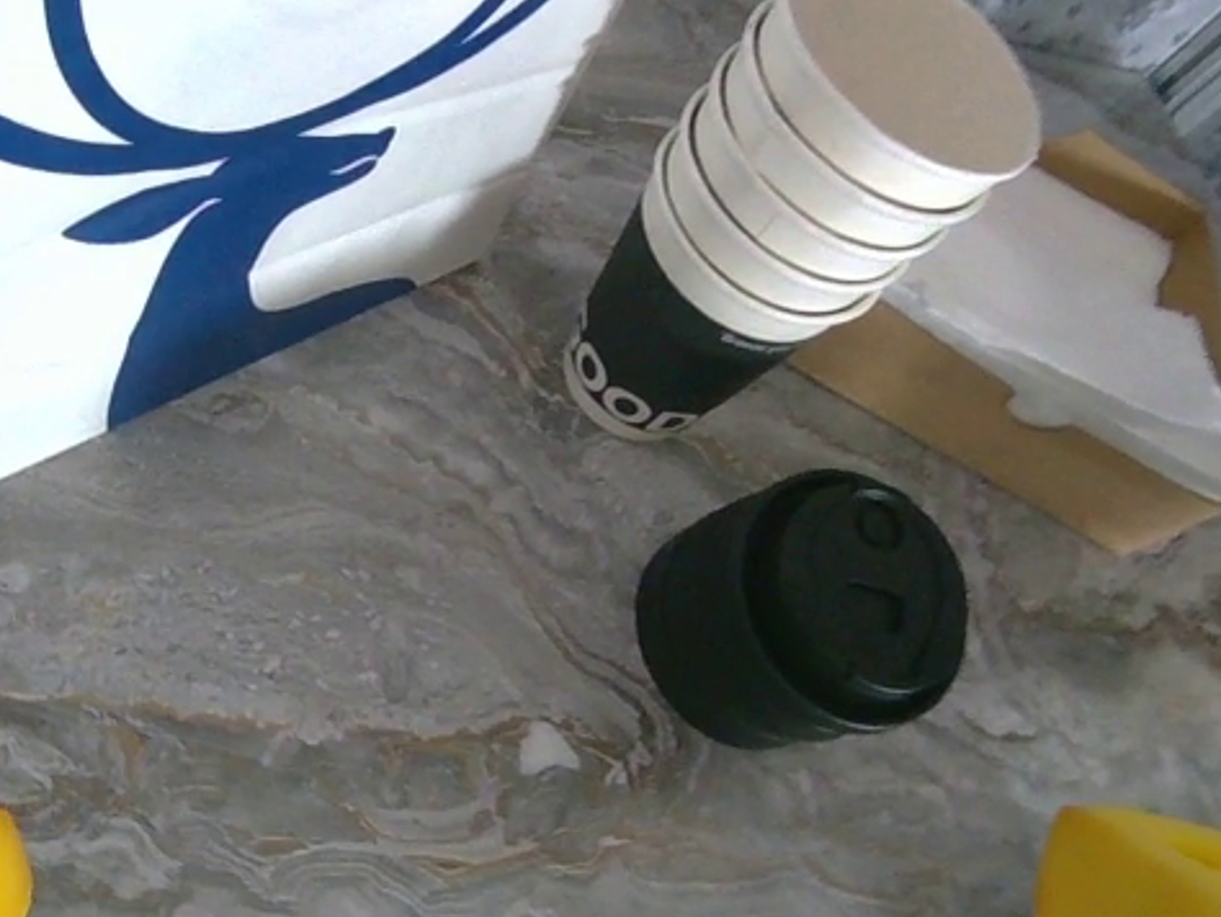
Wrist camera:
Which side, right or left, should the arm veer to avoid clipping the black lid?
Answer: left
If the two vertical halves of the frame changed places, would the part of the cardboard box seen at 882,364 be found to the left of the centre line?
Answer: yes
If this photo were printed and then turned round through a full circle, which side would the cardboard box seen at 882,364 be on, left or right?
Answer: right
